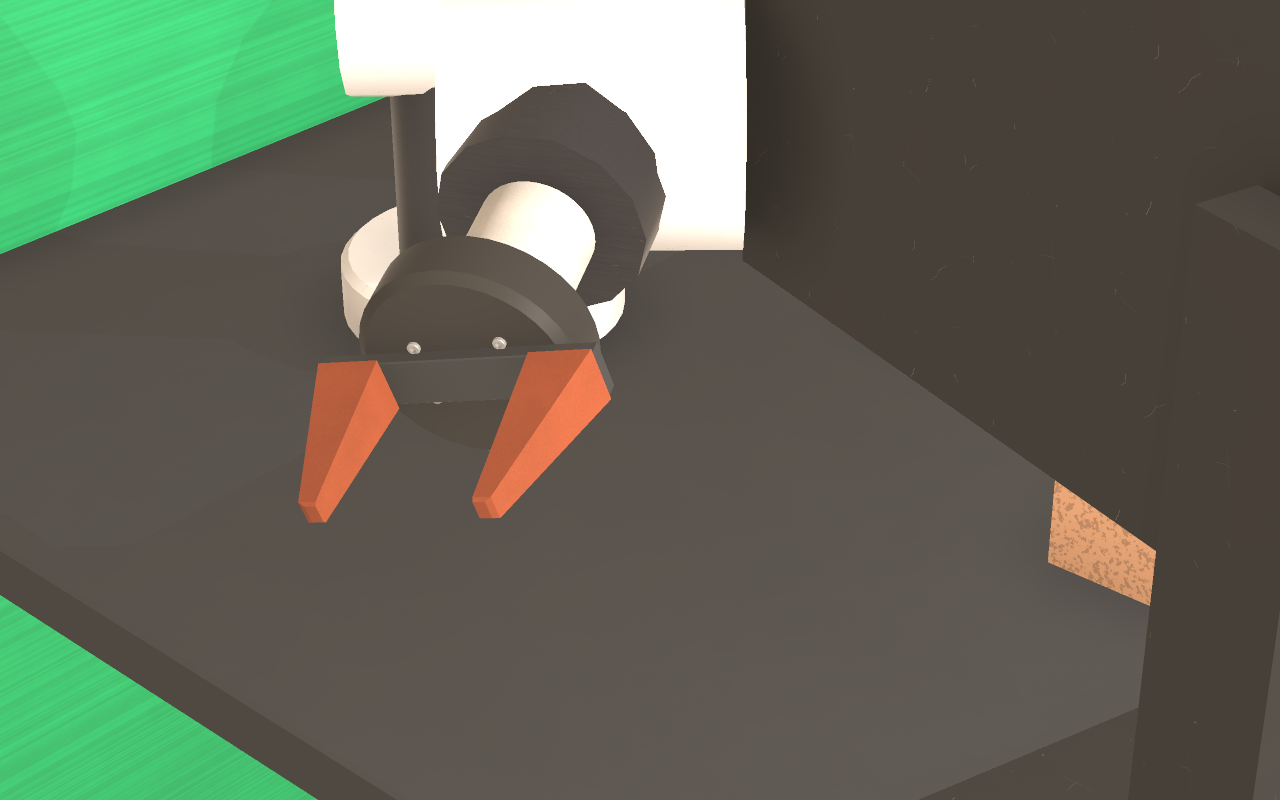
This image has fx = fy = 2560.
The surface at (x=78, y=798) vs the surface at (x=824, y=556): is the first one farther from the camera? Yes
Is the camera more than 200 cm away from the surface at (x=117, y=620)? No
Depth reading at the surface at (x=460, y=78)? Answer in centimeters. 96.5 cm
What distance is the surface at (x=405, y=191) from the camera at? Answer in centimeters. 124.4 cm
Determine the distance from the surface at (x=117, y=620) to the surface at (x=405, y=191). Answer in centimeters. 28.0 cm
